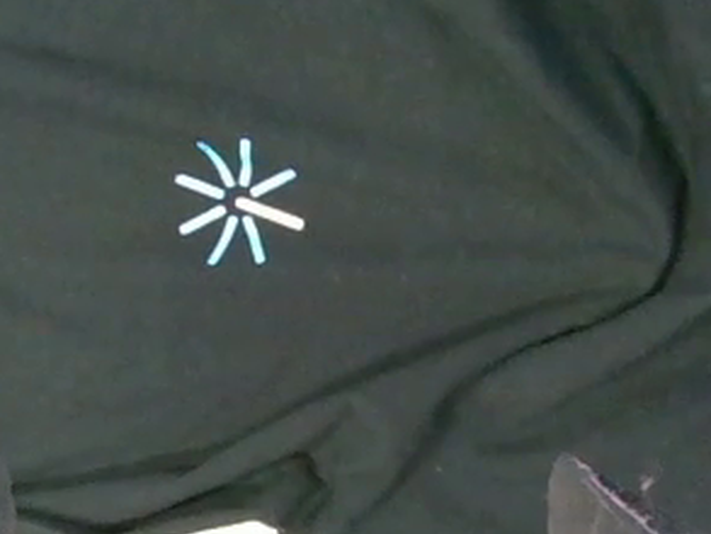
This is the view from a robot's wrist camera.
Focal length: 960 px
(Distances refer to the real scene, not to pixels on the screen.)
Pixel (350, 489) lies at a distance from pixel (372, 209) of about 10 cm.
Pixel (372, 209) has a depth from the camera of 34 cm.
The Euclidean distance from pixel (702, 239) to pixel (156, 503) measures 23 cm.
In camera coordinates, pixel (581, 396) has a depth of 32 cm.
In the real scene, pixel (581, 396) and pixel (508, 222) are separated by 6 cm, point to point.
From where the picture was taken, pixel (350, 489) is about 35 cm away.
